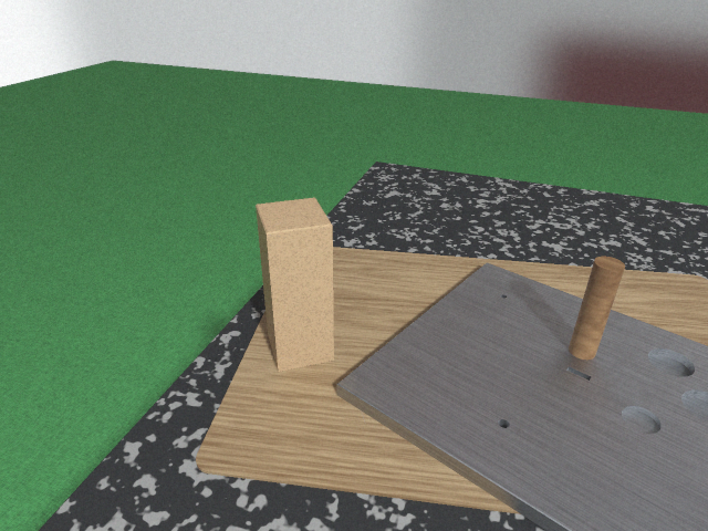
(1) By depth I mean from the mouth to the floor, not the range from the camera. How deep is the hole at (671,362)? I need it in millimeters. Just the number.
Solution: 6
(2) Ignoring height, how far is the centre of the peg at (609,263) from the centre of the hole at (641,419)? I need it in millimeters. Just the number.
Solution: 58
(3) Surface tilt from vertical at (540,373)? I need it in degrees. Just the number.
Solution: 90
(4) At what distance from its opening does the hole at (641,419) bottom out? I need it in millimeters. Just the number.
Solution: 3
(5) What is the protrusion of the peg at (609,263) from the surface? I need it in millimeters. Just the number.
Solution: 66
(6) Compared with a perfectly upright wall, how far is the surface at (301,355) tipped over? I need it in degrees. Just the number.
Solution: 0
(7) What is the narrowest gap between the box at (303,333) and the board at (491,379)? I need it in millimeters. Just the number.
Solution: 21
